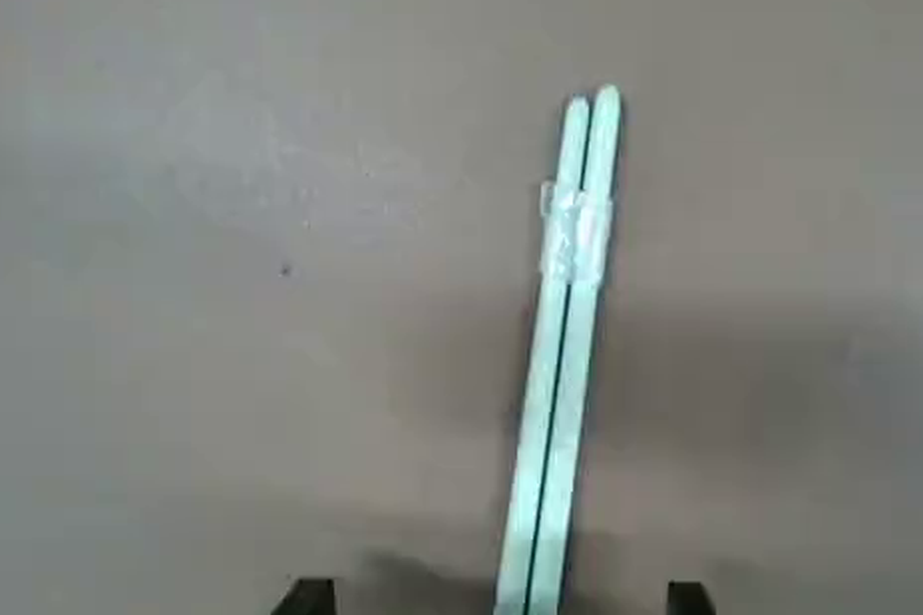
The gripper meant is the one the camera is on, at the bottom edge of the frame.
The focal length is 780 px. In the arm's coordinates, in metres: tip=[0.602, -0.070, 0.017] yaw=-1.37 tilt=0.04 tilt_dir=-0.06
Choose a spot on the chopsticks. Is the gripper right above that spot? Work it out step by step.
Chopsticks: at (546, 448)
Where the gripper would land: (508, 575)
Offset right in the picture ≈ 0.009 m
Offset up in the picture ≈ 0.029 m
Picture right, in the arm's axes = (cos(yaw), sin(yaw)) = (cos(-1.37), sin(-1.37)) = (0.199, -0.980)
Picture up, in the arm's axes = (-sin(yaw), cos(yaw)) = (0.980, 0.199)
Move = offset right × picture right + offset up × picture up = 0.009 × (0.199, -0.980) + 0.029 × (0.980, 0.199) = (0.030, -0.003) m
Target = tip + move = (0.602, -0.070) + (0.030, -0.003) = (0.632, -0.073) m
Distance to move = √(0.030² + (-0.003)²) = 0.030 m
Lined up (within 0.02 m)? 0.030 ≥ 0.02, so no
